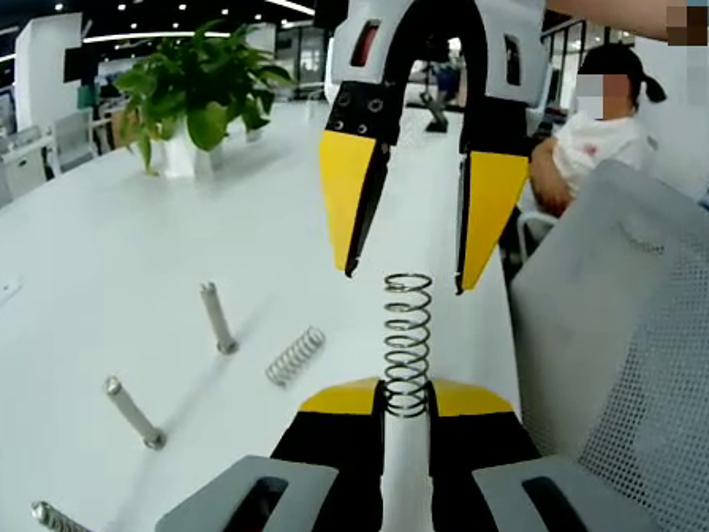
Q: In this photo, does pixel (211, 144) lie less than 70 cm from the point the shot was taken from? Yes or no?
A: yes
Q: From this vantage point, how far off is pixel (239, 467)? Tell me briefly.
A: The estimated depth of pixel (239, 467) from the camera is 6.6 cm.
Q: Not the pixel distance, the real one: how far is pixel (580, 144) from pixel (363, 342)? Tell me briefly.
A: Pixel (580, 144) and pixel (363, 342) are 98.9 cm apart.
Q: Answer this for the image: pixel (580, 144) closer to the camera than pixel (434, 250)? Yes or no?
A: no
Q: Pixel (363, 342): more than 10 cm from the lens or not? Yes or no?
A: yes
Q: pixel (622, 266) further than 8.9 cm from cam
Yes or no?
A: yes
Q: Range to pixel (492, 349)? Tell me briefly.
A: The range from the camera to pixel (492, 349) is 23.7 cm.
Q: So how far is pixel (492, 349) from pixel (434, 250)? Tell me briefly.
A: Pixel (492, 349) and pixel (434, 250) are 15.2 cm apart.
